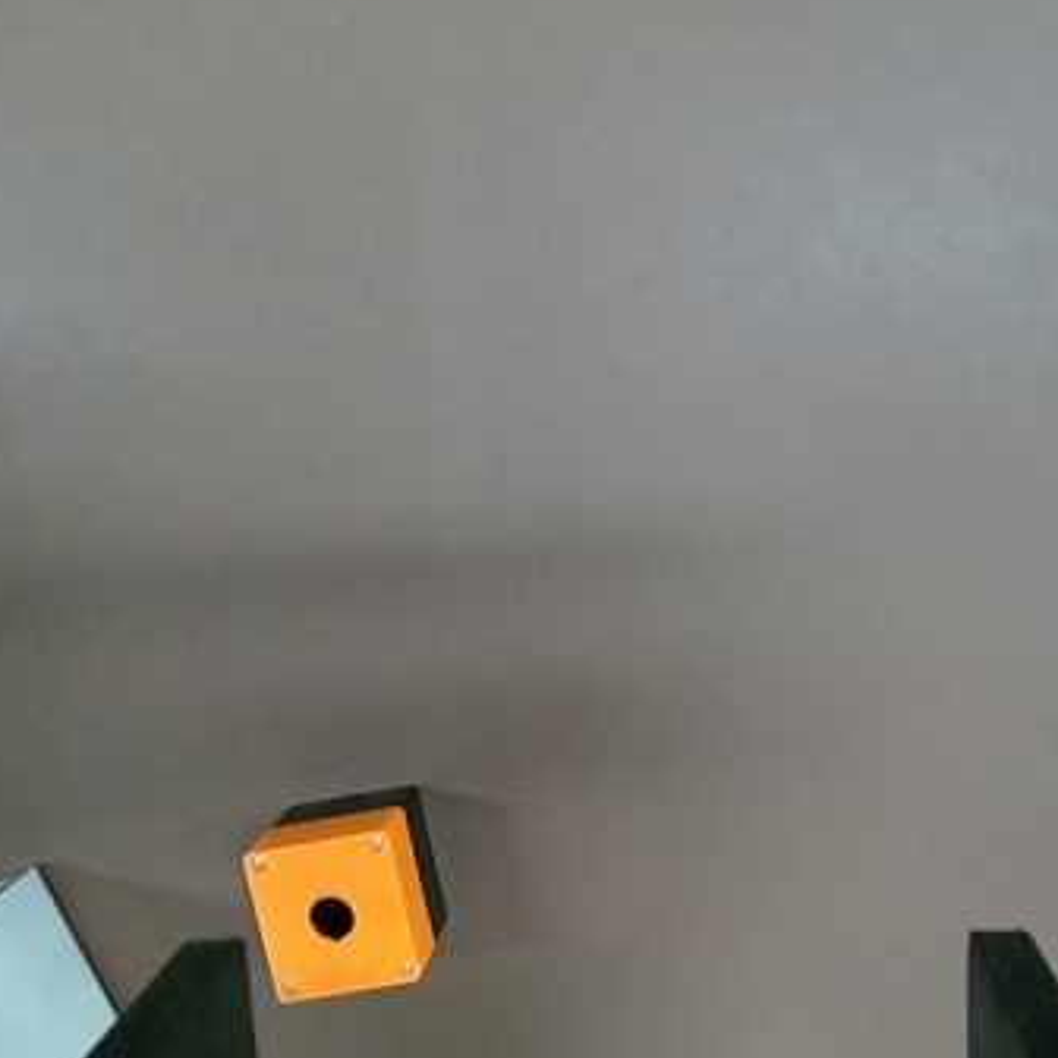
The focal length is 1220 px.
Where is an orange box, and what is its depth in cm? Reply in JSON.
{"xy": [344, 873], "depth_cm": 57.8}
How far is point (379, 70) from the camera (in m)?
0.588
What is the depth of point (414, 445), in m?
0.613
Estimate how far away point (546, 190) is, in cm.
59.3
